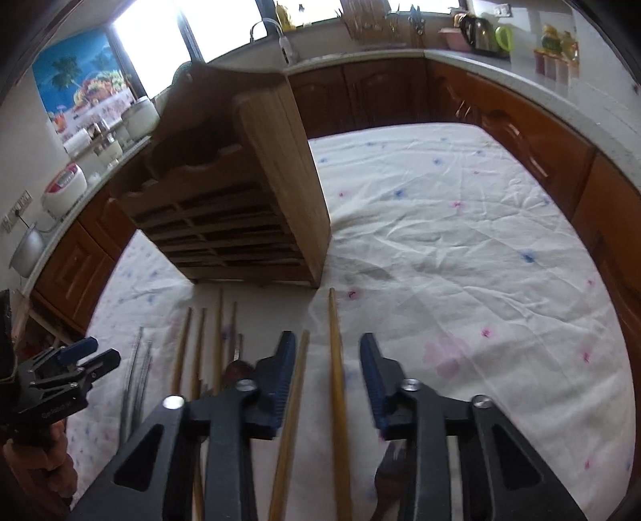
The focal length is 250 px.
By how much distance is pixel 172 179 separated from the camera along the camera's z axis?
11.8 centimetres

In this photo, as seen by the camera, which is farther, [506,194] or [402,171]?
[402,171]

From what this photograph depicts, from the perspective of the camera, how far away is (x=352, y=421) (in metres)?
0.122

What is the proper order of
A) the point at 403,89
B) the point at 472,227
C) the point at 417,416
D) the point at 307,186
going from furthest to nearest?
the point at 403,89 > the point at 472,227 > the point at 307,186 > the point at 417,416

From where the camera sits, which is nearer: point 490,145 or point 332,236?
point 332,236

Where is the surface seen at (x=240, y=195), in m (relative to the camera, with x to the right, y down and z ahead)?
(-0.046, -0.043, 0.125)

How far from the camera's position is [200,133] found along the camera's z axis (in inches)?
5.40

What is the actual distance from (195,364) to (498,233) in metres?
0.272

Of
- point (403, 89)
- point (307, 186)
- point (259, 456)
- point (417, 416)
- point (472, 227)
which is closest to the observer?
point (417, 416)

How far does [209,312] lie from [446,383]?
18.9cm

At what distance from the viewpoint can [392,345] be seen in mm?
144

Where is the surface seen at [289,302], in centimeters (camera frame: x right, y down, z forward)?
(-2.7, 2.1, 18.3)

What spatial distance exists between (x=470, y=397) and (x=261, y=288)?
0.172 m

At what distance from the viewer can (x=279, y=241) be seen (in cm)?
15.1

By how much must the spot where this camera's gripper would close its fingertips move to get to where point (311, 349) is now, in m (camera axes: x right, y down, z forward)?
(-0.010, 0.012, 0.027)

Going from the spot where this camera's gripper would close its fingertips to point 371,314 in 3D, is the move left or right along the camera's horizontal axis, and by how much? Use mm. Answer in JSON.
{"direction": "right", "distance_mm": 29}

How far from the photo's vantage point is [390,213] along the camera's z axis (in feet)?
0.692

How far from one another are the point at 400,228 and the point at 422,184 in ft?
0.227

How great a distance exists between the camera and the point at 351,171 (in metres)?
0.268

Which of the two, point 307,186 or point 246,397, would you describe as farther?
point 307,186

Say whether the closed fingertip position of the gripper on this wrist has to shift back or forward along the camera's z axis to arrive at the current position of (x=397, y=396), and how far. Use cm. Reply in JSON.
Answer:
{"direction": "back", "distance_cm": 5.3}

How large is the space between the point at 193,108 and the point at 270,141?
0.093 meters

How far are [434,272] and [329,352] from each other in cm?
9.2

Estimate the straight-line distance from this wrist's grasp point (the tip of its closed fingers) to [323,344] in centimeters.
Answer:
2.8

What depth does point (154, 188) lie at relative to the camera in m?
0.125

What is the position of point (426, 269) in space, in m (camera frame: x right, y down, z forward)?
(0.073, -0.004, 0.169)

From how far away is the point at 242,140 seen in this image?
0.096 m
